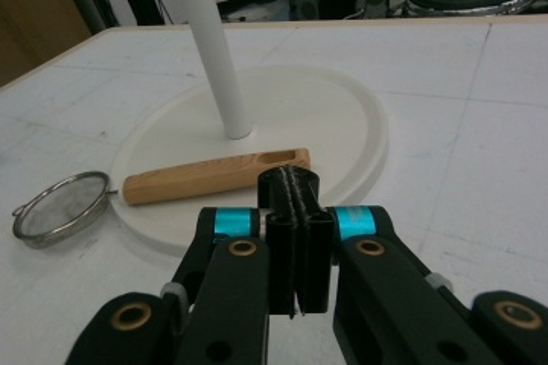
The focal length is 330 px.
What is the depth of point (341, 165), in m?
0.20
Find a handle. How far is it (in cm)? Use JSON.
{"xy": [213, 177], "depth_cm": 19.3}
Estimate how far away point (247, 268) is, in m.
0.06
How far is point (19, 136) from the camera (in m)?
0.37
